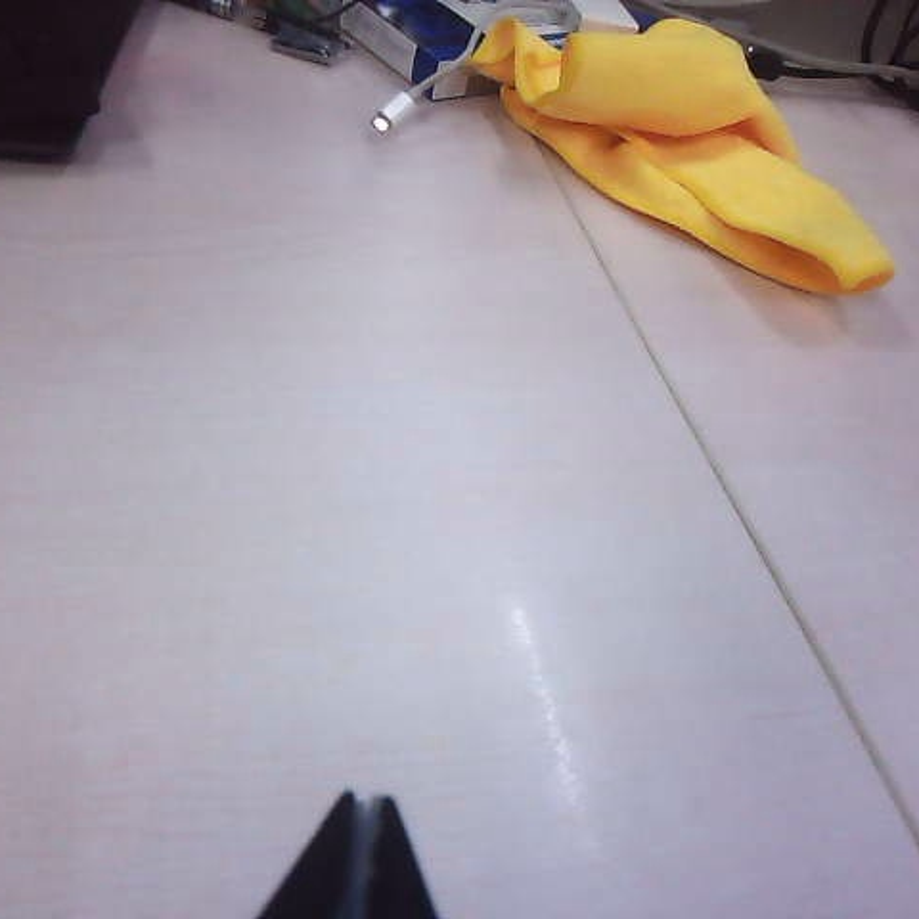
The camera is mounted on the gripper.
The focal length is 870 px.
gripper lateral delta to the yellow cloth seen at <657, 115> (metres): right: 0.11
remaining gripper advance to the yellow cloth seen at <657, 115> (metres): 0.41
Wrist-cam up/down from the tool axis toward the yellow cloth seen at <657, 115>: up
